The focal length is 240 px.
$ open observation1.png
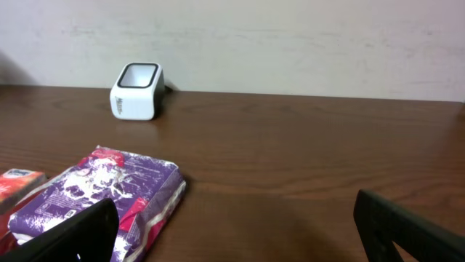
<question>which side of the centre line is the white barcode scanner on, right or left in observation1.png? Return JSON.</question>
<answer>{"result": "left"}</answer>
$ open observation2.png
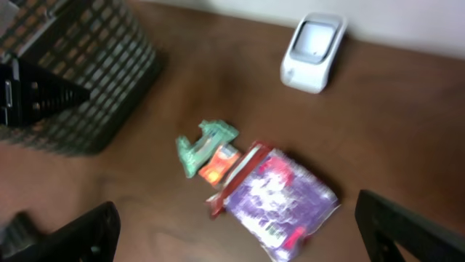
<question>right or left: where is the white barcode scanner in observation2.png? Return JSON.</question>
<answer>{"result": "right"}</answer>
